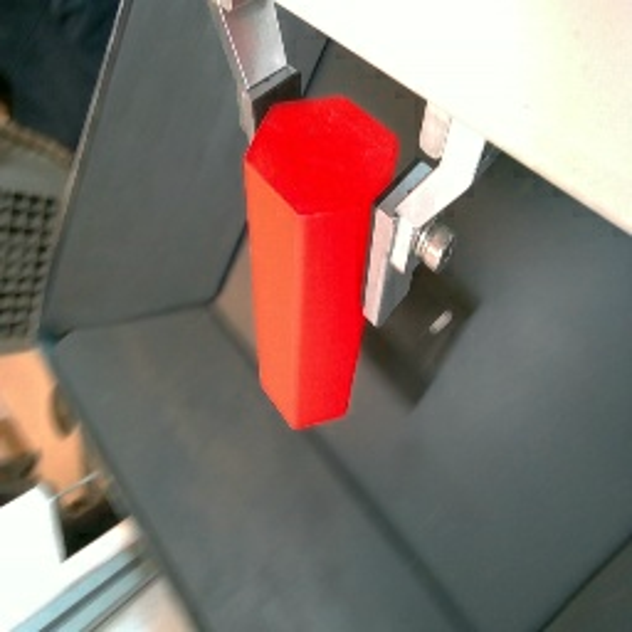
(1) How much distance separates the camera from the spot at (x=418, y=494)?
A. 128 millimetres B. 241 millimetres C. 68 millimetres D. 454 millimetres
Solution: D
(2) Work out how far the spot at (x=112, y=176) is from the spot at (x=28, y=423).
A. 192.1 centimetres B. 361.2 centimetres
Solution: A
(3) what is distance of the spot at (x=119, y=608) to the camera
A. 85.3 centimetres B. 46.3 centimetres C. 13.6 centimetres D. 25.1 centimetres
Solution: B
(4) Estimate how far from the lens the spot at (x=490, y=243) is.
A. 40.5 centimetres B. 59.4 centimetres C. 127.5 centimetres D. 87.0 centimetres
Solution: A
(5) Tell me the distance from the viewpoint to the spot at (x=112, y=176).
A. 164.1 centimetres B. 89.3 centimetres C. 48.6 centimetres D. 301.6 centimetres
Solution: C
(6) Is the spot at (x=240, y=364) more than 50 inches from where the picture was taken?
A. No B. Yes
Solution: A
